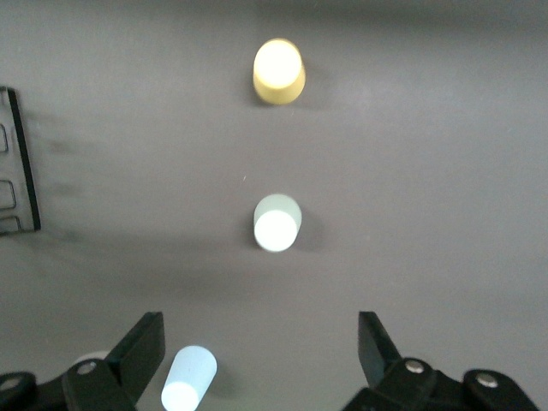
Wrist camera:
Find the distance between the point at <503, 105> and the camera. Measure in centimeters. 48.6 cm.
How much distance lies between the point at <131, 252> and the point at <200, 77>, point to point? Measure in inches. 11.9 in.
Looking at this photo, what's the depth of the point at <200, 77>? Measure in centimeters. 49.3 cm.
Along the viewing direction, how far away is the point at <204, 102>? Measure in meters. 0.499 m.
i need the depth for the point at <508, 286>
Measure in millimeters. 534 mm.
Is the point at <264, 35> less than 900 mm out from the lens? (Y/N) Y.
